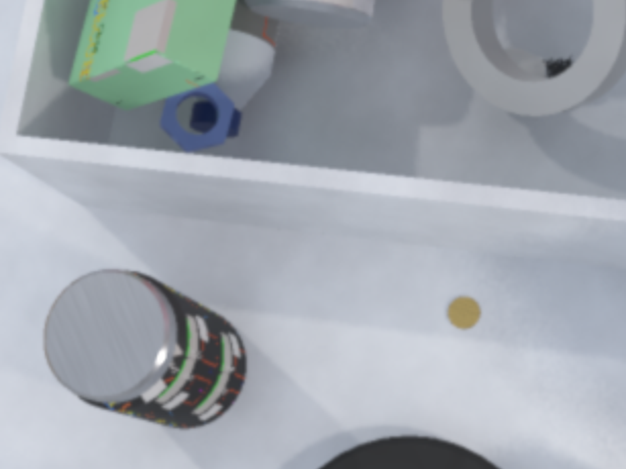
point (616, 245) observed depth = 73 centimeters
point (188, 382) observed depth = 74 centimeters
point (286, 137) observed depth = 85 centimeters
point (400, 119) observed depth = 84 centimeters
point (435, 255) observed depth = 82 centimeters
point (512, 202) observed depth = 69 centimeters
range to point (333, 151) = 84 centimeters
